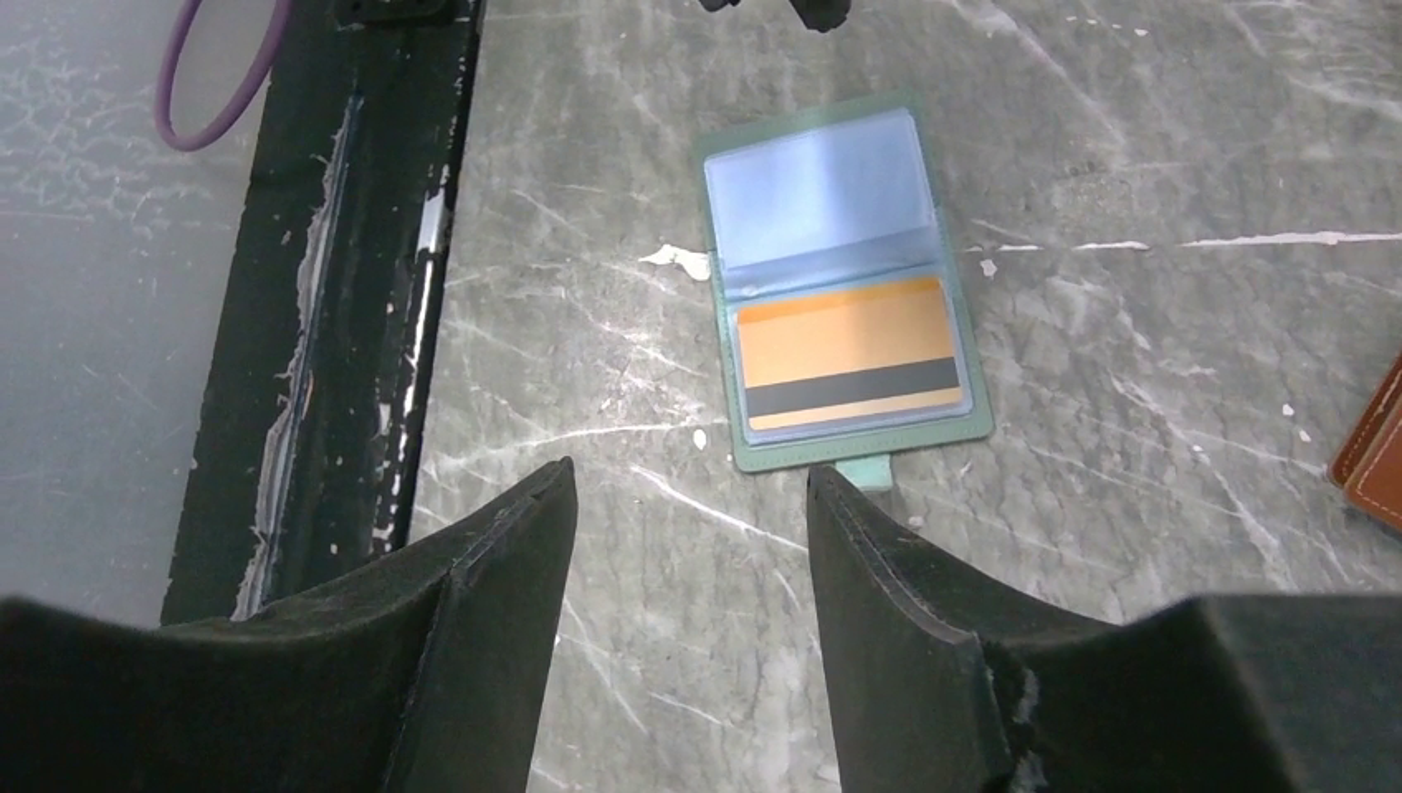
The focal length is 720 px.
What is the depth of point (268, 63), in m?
0.40
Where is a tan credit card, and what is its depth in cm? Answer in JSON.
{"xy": [844, 351], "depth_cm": 29.8}
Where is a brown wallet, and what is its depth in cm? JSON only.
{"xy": [1364, 471], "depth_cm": 24.4}
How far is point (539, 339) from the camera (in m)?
0.34
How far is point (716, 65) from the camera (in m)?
0.35
